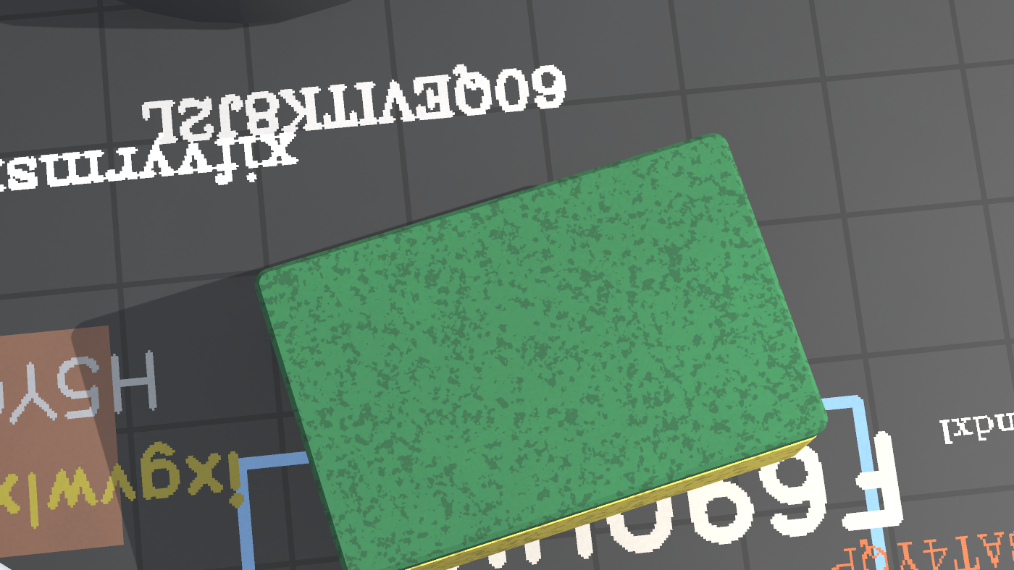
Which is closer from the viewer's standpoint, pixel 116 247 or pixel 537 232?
pixel 537 232

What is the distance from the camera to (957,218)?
46.0 cm

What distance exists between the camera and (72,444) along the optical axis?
1.449ft

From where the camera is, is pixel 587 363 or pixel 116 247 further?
pixel 116 247

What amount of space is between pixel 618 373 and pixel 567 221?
3.2 centimetres

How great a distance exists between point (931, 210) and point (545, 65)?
0.292 feet

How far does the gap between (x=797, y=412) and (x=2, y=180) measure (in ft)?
0.572

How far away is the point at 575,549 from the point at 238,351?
0.081 metres

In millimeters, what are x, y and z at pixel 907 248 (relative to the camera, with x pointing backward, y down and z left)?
(-458, -8, -86)

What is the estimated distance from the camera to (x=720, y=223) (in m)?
0.423

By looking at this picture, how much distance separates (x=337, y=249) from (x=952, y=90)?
0.143 meters

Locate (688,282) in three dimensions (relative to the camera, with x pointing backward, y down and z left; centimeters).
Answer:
(-42.0, -0.1, -3.6)

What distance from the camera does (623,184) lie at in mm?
424

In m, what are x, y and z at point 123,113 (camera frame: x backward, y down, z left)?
(-0.458, -0.037, 0.082)

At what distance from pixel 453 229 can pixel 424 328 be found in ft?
0.067

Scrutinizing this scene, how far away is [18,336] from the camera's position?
446 millimetres

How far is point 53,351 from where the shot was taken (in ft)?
1.463

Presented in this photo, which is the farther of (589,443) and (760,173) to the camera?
(760,173)

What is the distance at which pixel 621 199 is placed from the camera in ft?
1.390

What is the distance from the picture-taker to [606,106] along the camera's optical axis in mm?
463

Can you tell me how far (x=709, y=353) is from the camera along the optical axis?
417 millimetres
